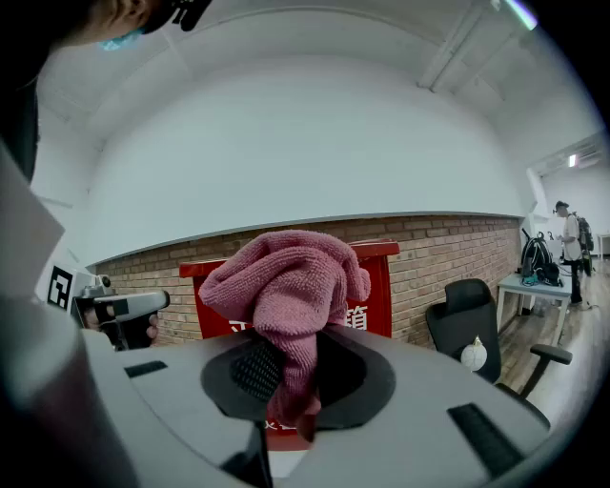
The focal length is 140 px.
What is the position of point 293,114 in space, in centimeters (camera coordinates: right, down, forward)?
(-6.0, -76.2, 64.1)

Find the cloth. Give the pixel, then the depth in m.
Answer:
(287,287), 0.073 m

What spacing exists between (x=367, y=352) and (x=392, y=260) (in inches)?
31.16

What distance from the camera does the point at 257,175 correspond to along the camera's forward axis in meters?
0.619

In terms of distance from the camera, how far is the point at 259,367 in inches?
2.59

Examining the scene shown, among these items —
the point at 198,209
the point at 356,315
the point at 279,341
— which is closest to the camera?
the point at 279,341

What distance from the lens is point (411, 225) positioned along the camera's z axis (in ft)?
2.355

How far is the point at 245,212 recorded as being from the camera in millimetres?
611

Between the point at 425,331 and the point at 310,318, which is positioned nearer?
the point at 310,318

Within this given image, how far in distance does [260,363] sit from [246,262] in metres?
0.060

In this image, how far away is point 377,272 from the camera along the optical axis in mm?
218

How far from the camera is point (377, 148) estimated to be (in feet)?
2.126

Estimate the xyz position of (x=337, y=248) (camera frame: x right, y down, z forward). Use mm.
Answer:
(19, 0, 79)

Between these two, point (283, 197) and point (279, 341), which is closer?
point (279, 341)

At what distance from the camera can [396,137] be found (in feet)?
2.156

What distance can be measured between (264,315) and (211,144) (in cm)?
96.4

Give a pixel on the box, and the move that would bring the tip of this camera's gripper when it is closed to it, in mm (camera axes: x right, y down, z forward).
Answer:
(376, 291), offset (128, 17, 111)

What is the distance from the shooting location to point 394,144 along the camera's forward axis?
65.4cm

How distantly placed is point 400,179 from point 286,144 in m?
0.629
